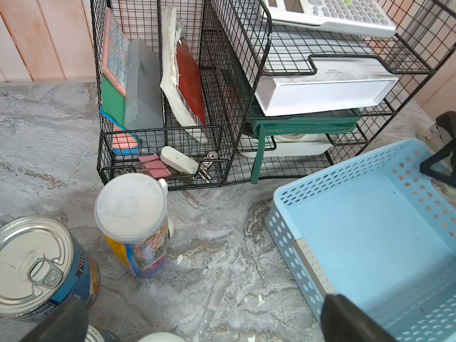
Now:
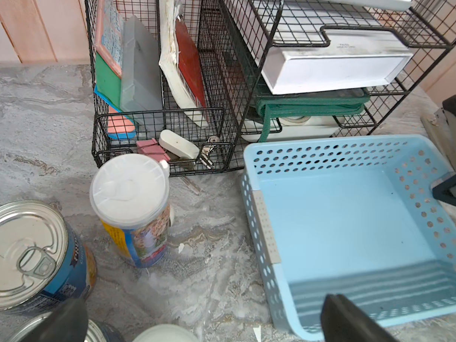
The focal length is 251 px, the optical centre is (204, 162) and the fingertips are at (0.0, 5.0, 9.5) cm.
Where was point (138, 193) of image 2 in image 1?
[138, 210]
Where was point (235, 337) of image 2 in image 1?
out of view
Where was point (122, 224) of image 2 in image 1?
[123, 239]
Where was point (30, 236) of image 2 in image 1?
[40, 248]
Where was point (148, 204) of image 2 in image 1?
[147, 220]
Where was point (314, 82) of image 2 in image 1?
[305, 104]
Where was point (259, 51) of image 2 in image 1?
[251, 77]
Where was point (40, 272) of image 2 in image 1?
[48, 282]
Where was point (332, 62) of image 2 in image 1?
[321, 87]
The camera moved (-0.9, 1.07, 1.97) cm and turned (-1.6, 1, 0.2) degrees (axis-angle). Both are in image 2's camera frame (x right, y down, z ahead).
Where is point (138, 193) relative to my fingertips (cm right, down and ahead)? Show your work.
Same point in image 1: (138, 210)
Lens distortion: small, but non-square pixels can throw off triangulation
Depth ~ 21.2 cm
Right of the camera ~ -5.6 cm
Down from the camera ~ 2.4 cm
Offset = (right, down, depth) - fingertips = (-5.6, 2.4, 21.2) - (0.0, 5.0, 9.5) = (-5.6, -2.6, 11.7) cm
Between the fingers? no
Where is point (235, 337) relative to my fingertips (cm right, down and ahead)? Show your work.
Same point in image 1: out of view, so can't triangulate
Depth ~ 28.7 cm
Right of the camera ~ 3.5 cm
Down from the camera ~ 18.7 cm
Offset = (right, down, depth) - fingertips = (3.5, 18.7, 28.7) - (0.0, 5.0, 9.5) = (3.5, 13.7, 19.2) cm
Between the fingers? no
